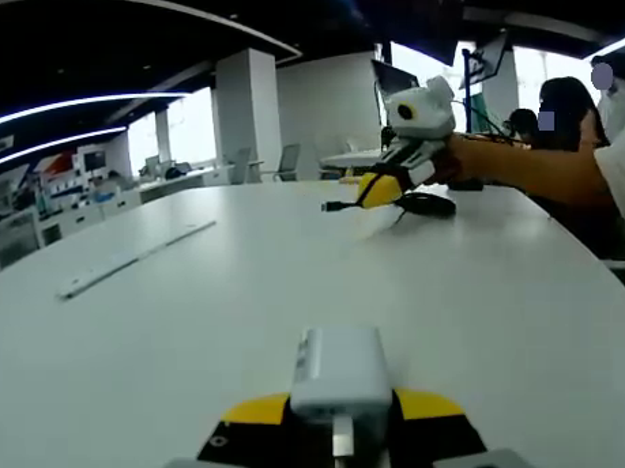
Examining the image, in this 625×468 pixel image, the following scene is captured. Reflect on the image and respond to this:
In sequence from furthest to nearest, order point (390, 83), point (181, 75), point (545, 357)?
point (181, 75) > point (390, 83) > point (545, 357)

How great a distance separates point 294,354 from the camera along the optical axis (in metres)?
0.154

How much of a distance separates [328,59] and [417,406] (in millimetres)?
5477

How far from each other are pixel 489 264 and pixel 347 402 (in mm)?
215

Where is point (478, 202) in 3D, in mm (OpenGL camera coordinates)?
(302, 65, -461)

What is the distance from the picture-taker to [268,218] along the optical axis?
467 millimetres

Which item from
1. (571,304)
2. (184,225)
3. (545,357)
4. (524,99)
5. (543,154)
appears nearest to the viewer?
(545,357)

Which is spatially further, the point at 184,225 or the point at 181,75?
the point at 181,75

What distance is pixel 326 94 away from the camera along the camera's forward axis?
4695mm

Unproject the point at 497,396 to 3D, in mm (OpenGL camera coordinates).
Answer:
(87, -75, -98)

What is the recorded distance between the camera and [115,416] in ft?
0.340

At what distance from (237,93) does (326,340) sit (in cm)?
451.1

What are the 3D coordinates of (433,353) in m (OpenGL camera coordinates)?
(0.066, -0.065, -0.138)

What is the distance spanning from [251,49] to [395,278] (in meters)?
4.621

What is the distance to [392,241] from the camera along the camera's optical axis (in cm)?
31.0

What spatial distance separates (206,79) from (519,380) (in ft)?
21.212

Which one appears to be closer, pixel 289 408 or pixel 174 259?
pixel 289 408

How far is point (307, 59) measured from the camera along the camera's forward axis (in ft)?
15.095

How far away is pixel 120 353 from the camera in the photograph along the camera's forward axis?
15.9cm

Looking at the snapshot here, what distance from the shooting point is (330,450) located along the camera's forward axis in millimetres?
90

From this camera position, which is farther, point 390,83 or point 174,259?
point 390,83

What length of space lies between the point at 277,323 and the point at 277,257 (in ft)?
0.389

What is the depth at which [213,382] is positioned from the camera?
0.134 m
